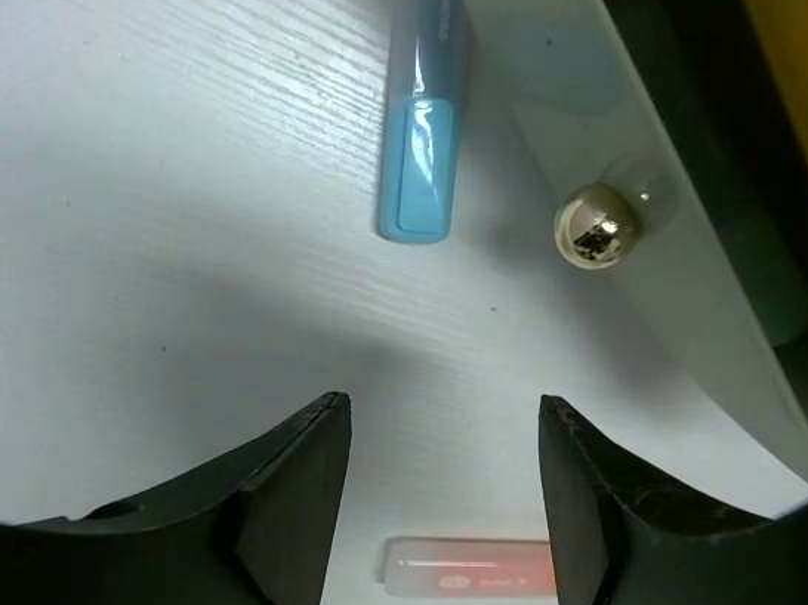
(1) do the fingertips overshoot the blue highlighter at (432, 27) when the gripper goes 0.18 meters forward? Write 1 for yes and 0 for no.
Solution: 1
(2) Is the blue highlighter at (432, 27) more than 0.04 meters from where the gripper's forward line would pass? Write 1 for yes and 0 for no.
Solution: 1
